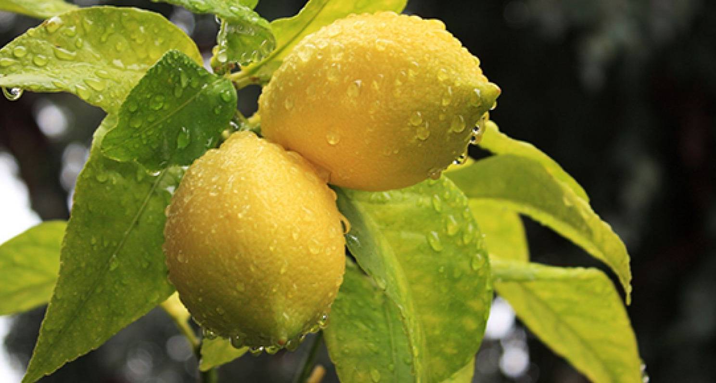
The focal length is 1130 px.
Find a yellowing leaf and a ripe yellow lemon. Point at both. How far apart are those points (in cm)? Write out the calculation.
Yellowing leaf: at (545, 206), depth ≈ 45.0 cm
Ripe yellow lemon: at (377, 100), depth ≈ 35.2 cm
Offset in the image plane ≈ 7.7 cm
Depth offset = 45.0 - 35.2 = 9.8 cm
Distance = √(offset in the image plane² + depth offset²) = √(7.7² + 9.8²) = 12.5 cm
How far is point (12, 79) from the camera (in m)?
0.355
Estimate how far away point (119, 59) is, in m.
0.387
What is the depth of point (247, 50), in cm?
38.7
